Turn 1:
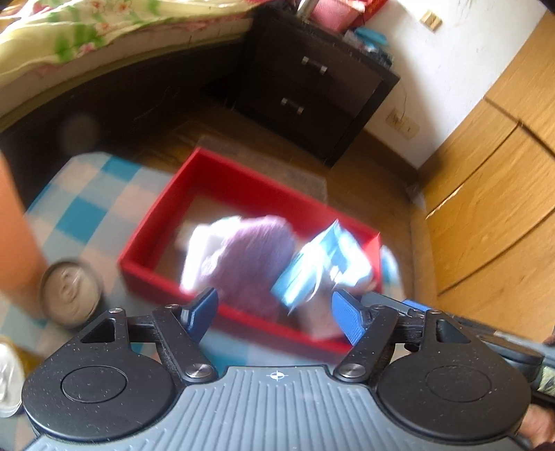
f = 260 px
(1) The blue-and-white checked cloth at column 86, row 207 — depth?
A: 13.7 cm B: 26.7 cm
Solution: B
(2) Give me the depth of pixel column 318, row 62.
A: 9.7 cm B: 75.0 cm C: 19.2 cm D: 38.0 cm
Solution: B
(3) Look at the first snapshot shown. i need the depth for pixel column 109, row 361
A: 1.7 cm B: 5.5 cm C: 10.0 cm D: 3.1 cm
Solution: B
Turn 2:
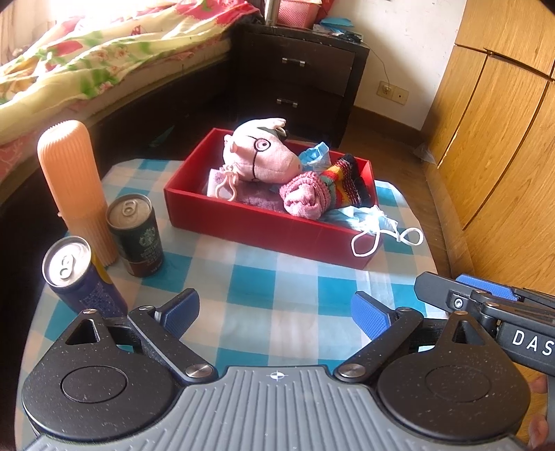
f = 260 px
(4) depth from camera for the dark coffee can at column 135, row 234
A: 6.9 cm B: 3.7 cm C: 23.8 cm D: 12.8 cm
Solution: C
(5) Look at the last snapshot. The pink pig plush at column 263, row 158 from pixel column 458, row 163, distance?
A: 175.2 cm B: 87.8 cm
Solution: B
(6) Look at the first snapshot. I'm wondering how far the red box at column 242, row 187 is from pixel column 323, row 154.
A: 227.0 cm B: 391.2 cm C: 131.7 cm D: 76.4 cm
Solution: D
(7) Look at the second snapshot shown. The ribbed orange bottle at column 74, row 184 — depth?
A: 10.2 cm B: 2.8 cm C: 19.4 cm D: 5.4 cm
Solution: C
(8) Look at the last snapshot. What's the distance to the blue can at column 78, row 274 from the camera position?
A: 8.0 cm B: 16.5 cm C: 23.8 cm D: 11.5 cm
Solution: B
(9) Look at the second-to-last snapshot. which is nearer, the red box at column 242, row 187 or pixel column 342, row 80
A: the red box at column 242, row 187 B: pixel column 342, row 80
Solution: A
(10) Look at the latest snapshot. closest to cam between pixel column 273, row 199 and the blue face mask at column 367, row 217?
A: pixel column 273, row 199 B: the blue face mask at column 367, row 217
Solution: B
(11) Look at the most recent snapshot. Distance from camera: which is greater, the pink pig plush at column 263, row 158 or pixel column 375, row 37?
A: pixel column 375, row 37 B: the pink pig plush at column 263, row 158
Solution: A
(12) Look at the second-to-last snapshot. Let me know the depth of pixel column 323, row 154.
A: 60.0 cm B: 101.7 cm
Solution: B
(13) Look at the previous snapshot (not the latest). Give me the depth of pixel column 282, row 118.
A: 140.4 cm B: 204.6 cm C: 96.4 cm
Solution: C
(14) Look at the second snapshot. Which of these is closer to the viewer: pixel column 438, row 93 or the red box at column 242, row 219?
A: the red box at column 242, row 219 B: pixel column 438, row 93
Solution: A
